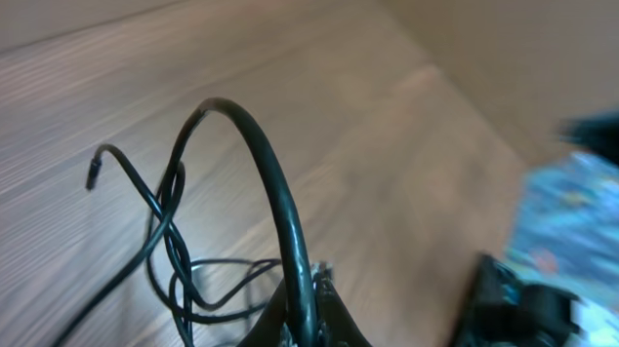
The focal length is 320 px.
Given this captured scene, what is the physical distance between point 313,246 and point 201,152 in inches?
8.56

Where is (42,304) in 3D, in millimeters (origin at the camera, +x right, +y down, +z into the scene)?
(-271, 134, 320)

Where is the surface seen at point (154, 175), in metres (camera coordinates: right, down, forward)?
(-0.205, 0.003, 0.420)

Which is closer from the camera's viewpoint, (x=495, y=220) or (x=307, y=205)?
(x=307, y=205)

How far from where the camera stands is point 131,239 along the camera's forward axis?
0.38 metres

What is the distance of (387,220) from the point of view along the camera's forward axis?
0.57m

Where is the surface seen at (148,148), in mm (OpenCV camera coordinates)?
(-218, -34, 430)

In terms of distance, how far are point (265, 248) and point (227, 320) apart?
0.10 m

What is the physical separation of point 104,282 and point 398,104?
636 mm

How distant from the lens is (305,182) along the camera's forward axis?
1.719 ft

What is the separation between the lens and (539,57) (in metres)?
0.73

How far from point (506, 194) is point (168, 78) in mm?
789

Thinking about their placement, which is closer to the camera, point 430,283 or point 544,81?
point 430,283

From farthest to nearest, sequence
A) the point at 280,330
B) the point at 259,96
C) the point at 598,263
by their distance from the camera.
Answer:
1. the point at 598,263
2. the point at 259,96
3. the point at 280,330

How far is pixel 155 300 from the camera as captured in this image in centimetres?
36.5

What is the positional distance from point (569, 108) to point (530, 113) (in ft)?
0.26

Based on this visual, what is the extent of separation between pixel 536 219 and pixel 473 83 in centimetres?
49.0

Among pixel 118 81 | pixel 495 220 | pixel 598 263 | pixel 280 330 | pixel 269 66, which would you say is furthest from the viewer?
pixel 598 263

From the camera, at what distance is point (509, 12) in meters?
0.72

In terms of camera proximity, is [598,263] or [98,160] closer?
[98,160]

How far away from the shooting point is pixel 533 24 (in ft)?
2.31

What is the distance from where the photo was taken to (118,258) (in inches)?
14.37

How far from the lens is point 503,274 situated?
0.62 meters
